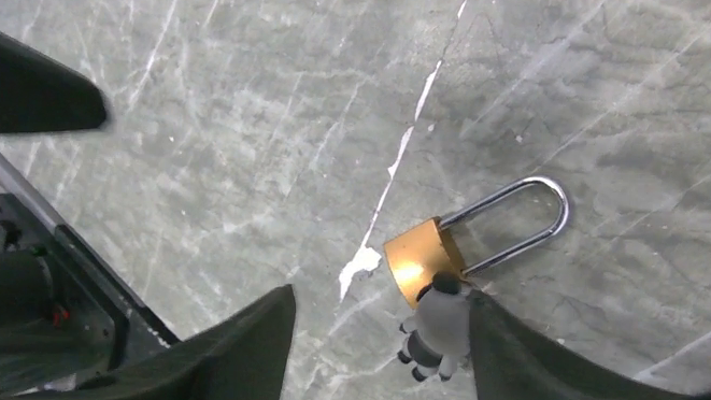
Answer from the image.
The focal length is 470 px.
Should you shift left or right to be lined up with the brass padlock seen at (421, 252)?
right
If the gripper moves 2 inches in the direction it points, is it still short of the brass padlock, or not?
no
